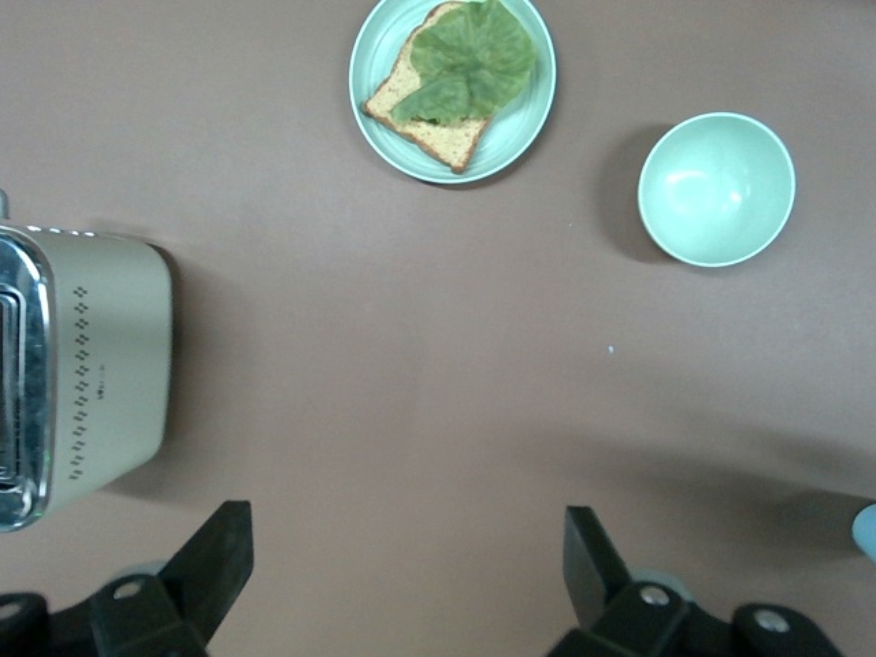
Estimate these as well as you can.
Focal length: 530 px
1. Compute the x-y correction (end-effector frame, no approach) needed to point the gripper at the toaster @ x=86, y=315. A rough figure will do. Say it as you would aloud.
twenty-nine centimetres left; five centimetres up
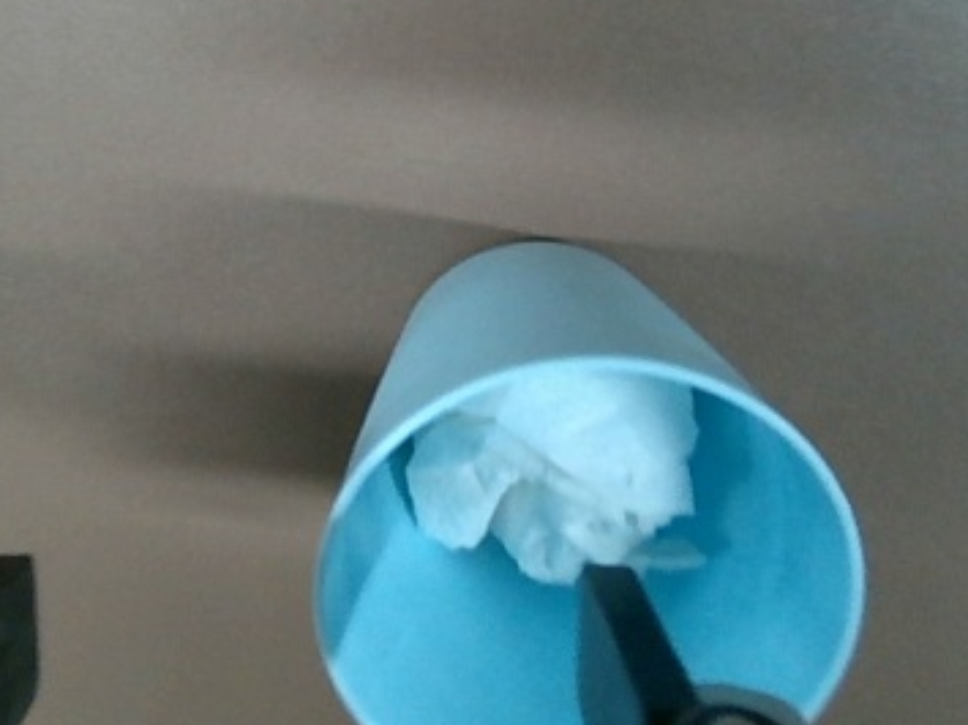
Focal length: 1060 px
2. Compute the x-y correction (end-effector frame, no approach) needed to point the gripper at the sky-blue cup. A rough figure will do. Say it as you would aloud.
two centimetres right; one centimetre down
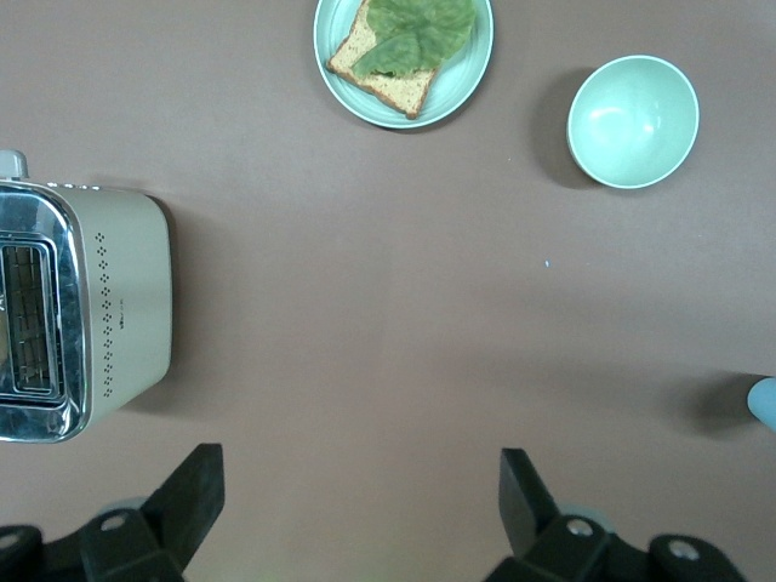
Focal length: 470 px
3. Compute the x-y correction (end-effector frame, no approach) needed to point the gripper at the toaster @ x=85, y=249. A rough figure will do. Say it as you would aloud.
twenty-seven centimetres left; eight centimetres up
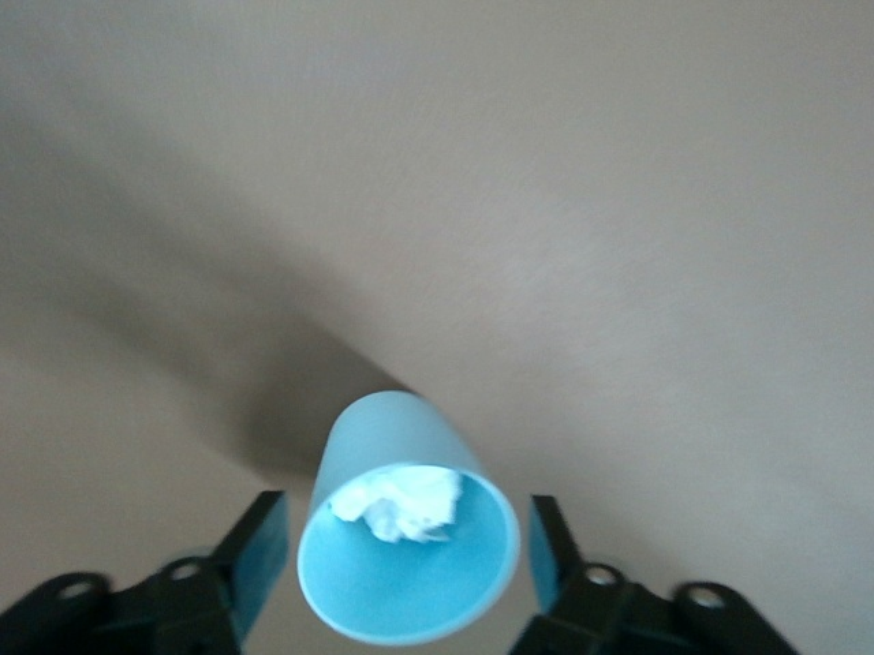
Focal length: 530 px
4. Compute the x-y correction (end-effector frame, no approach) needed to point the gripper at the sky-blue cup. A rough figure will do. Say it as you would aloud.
zero centimetres left; four centimetres down
